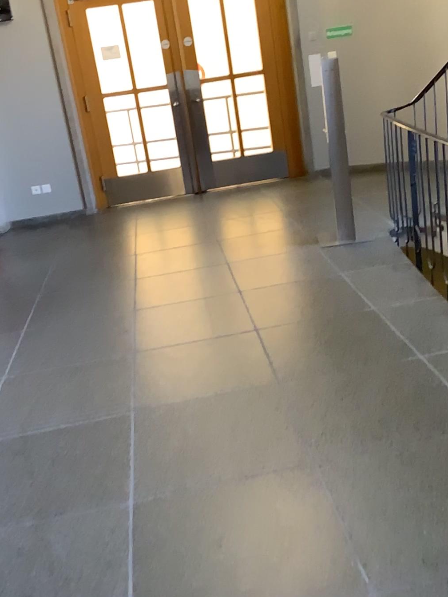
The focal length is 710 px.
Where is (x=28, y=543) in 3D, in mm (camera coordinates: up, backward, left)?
(-828, -2489, 663)

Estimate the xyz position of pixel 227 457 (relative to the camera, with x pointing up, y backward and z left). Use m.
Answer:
(-0.62, -2.81, -0.02)

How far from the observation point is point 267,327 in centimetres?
396

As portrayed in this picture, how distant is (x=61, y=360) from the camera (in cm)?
394

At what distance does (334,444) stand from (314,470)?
0.18 m

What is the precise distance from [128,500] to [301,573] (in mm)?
751

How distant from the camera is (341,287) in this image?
4.36m

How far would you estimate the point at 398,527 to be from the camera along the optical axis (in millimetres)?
2281

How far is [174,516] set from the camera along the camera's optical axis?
2505 millimetres

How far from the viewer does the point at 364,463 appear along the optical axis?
8.64 ft

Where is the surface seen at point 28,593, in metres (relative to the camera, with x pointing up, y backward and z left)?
(-0.90, -2.27, 0.60)

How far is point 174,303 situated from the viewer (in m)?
4.55

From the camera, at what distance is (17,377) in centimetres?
381

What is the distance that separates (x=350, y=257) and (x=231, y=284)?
0.84 meters

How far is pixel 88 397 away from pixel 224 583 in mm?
1497

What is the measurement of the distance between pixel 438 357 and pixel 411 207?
1495mm

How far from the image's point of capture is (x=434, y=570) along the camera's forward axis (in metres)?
2.09
